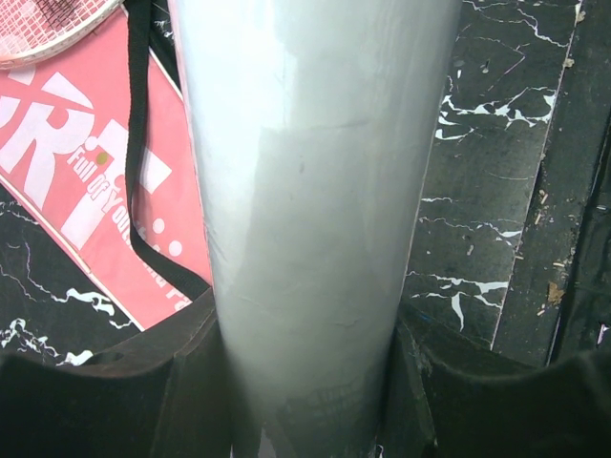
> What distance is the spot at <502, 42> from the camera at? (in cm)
28.2 cm
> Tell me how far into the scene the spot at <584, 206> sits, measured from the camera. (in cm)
25.5 cm
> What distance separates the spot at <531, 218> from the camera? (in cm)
26.2 cm
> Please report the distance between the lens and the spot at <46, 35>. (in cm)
38.8 cm
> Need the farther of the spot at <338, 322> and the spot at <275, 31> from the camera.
The spot at <338, 322>
